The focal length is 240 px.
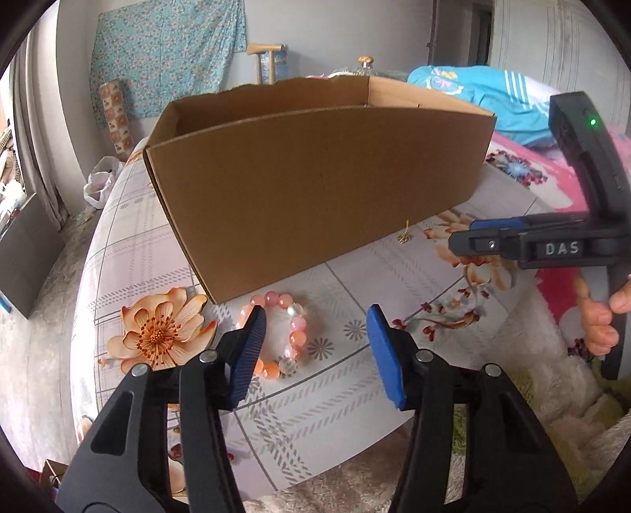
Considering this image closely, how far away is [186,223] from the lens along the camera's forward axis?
10.7 centimetres

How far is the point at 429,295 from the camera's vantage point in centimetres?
16.3

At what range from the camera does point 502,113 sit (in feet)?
1.54

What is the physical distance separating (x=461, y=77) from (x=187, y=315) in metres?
1.03

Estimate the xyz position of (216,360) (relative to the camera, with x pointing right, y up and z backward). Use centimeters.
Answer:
(-3.5, -3.8, -7.2)

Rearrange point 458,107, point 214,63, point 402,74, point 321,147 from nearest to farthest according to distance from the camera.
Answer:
point 321,147 < point 458,107 < point 402,74 < point 214,63

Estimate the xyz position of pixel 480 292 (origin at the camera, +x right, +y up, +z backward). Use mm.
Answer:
(132, -33, -162)

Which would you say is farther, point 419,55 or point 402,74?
point 419,55

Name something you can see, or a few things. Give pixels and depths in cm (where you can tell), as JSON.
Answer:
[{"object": "bead bracelet", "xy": [282, 336]}, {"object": "cardboard box", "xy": [316, 178], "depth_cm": 12.6}, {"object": "bed", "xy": [355, 394], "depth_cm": 11.6}]

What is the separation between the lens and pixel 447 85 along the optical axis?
54.4cm

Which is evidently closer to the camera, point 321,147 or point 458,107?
point 321,147

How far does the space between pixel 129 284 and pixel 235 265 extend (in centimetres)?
11.5

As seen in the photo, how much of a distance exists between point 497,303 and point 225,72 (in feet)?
7.31

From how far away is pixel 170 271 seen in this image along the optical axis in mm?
176

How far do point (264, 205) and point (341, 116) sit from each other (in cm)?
6.0

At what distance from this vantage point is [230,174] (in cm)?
10.2

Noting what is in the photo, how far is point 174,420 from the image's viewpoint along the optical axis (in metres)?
0.09

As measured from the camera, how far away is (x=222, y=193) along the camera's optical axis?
4.19 inches
